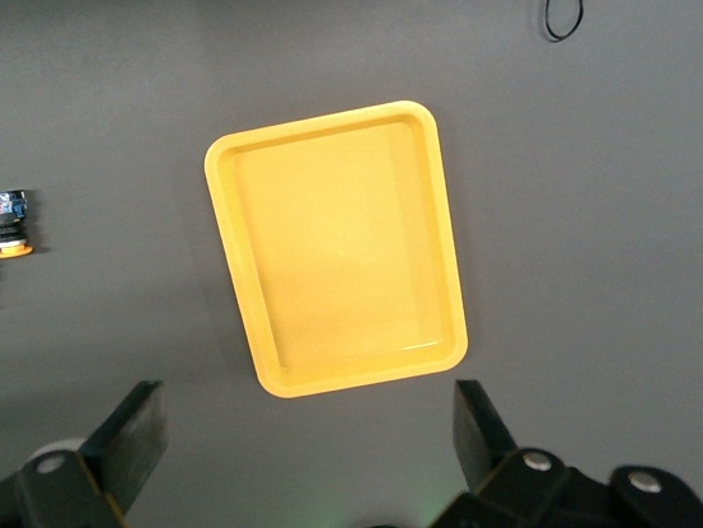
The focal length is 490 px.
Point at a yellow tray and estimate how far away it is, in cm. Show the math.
Pixel: (331, 204)
Edge pixels: (315, 118), (364, 383)
Size in pixels = sqrt((364 - 315)**2 + (383 - 118)**2) = 269 px
Actual size ~ 33.1 cm
Distance from the camera = focal length * actual size / size in pixels = 490 * 33.1 / 269 = 60.3 cm
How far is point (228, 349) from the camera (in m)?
0.641
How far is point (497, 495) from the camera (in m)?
0.091
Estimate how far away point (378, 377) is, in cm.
61.9
